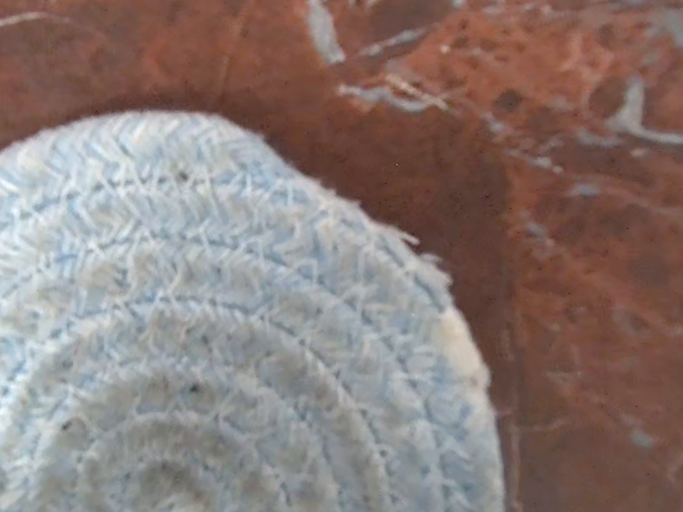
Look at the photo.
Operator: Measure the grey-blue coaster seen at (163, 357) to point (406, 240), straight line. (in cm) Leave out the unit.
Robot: 4.0
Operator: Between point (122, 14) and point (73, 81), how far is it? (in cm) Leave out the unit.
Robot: 1.2
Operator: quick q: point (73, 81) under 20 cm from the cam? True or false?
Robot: true
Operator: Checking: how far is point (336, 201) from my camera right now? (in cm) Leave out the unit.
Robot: 9.0
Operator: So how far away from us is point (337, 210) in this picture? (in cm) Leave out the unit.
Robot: 9.0
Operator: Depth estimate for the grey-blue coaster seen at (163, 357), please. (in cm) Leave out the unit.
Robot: 8.9
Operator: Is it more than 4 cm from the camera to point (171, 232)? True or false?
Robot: true
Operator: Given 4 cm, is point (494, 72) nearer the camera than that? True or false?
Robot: false
